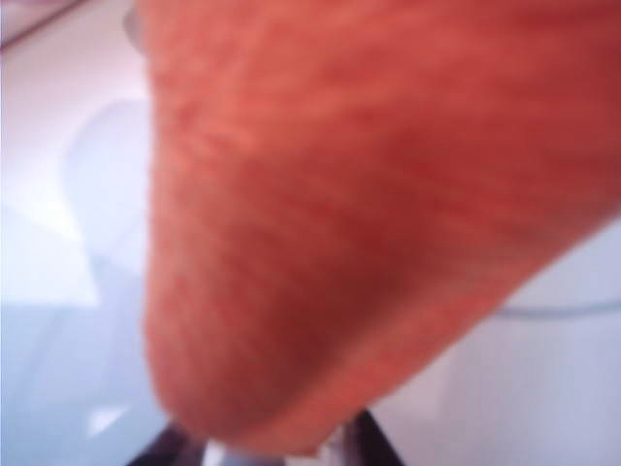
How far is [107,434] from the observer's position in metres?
0.125

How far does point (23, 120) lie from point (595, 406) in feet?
0.861

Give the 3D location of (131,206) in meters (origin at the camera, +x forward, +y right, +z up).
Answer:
(0.151, -0.064, 0.009)

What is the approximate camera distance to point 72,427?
0.402 feet

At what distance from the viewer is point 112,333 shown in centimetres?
13.5

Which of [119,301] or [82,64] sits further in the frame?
[82,64]

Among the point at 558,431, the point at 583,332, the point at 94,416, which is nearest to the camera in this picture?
the point at 94,416

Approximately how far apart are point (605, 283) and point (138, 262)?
23.6 cm

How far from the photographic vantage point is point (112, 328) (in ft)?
0.444

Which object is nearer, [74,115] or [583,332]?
[74,115]

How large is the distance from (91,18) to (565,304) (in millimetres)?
248

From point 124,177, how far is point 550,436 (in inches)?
7.91

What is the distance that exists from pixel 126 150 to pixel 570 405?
8.46 inches

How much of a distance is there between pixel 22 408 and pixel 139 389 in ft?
0.097

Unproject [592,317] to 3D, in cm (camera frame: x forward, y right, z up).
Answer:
(22.6, 14.0, -4.3)

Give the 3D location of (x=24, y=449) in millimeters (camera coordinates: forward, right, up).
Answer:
(116, -78, -57)

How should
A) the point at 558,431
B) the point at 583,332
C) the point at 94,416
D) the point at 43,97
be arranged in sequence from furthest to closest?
the point at 583,332, the point at 558,431, the point at 43,97, the point at 94,416

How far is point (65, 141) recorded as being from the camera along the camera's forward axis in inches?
5.94

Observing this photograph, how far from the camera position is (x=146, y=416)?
130 millimetres

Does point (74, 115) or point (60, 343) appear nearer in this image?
point (60, 343)

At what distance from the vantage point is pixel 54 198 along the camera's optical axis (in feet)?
0.468

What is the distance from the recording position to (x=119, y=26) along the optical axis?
17.6cm

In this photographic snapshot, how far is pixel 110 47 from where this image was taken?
171 millimetres
